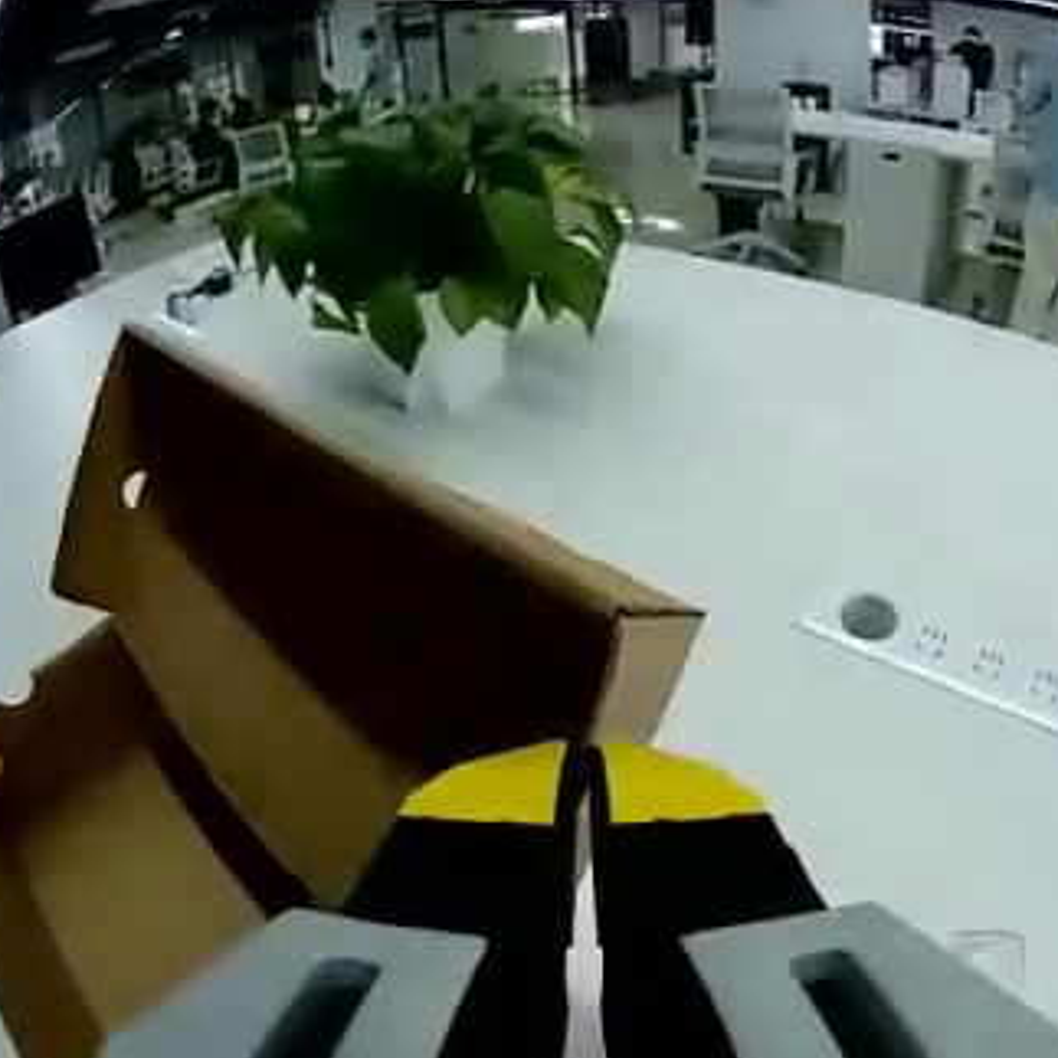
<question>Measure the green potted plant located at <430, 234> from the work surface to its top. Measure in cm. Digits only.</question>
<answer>27.1</answer>
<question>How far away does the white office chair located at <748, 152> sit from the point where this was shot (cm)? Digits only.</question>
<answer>292.3</answer>
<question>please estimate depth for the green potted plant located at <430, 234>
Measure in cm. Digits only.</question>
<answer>54.1</answer>
